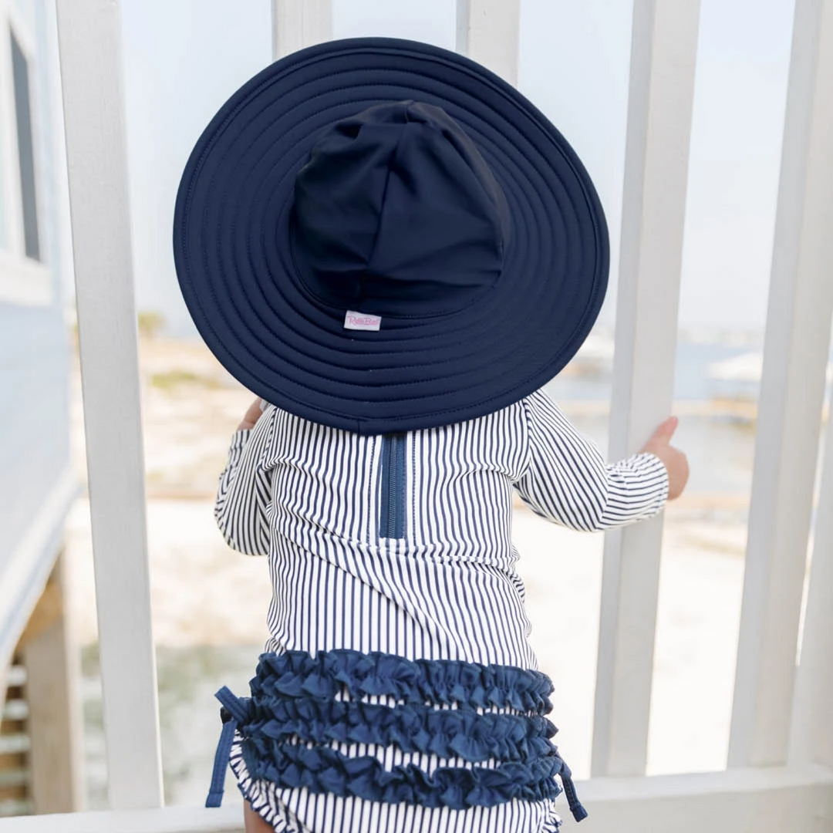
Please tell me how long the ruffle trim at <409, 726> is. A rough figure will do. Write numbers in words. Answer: Two hundred forty-six millimetres
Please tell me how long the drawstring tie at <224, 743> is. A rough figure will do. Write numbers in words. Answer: Ninety-two millimetres
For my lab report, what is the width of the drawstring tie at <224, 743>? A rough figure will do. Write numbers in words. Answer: Ten millimetres
